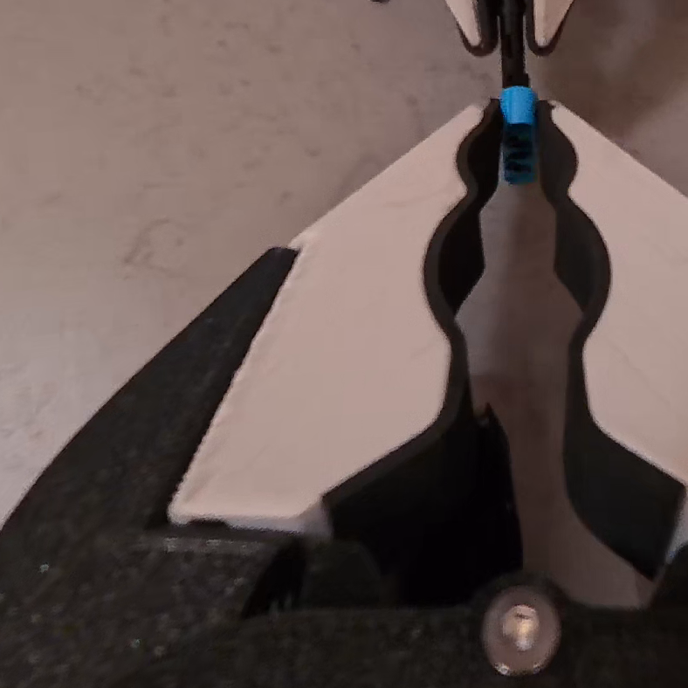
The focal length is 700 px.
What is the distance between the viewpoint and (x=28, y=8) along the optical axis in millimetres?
188

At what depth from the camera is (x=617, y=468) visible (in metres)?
0.070

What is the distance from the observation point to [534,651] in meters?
0.057

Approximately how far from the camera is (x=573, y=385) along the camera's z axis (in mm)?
75

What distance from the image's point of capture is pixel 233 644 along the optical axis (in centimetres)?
6.1

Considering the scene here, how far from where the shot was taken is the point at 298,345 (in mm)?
86

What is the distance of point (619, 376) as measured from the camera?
7.4 cm

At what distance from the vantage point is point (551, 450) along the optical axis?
15.6cm

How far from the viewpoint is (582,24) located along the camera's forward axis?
169mm
